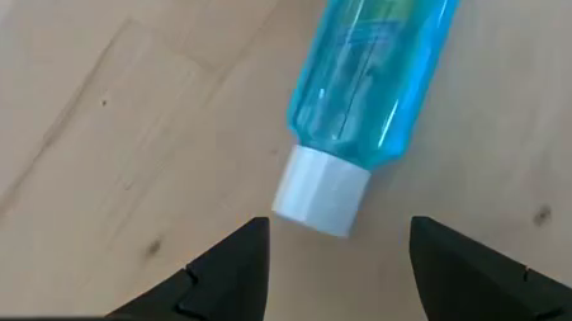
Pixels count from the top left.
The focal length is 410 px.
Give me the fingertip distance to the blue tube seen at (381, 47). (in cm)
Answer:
4.9 cm
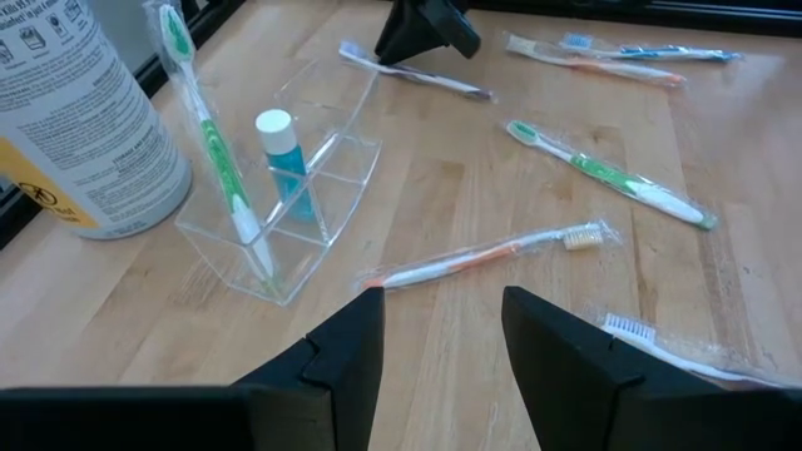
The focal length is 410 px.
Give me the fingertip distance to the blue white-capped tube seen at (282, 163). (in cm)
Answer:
19.5 cm
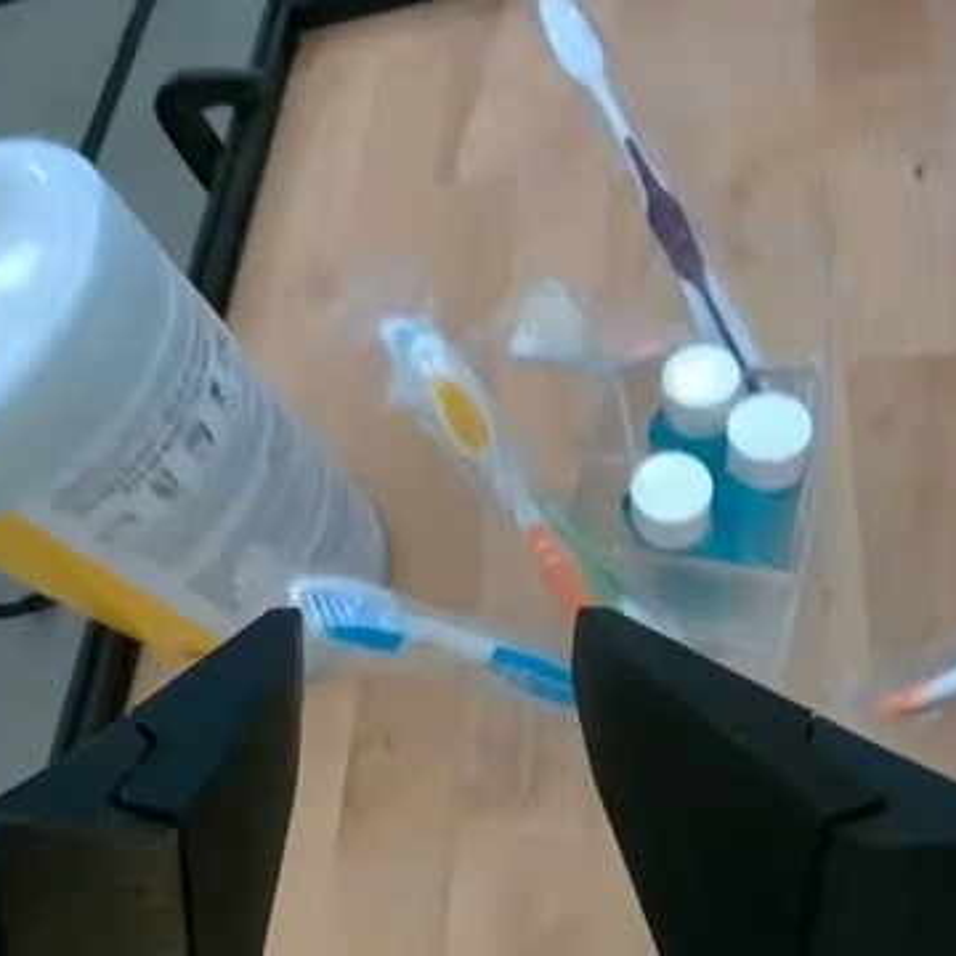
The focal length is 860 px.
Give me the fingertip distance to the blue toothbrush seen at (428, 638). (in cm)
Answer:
10.3 cm
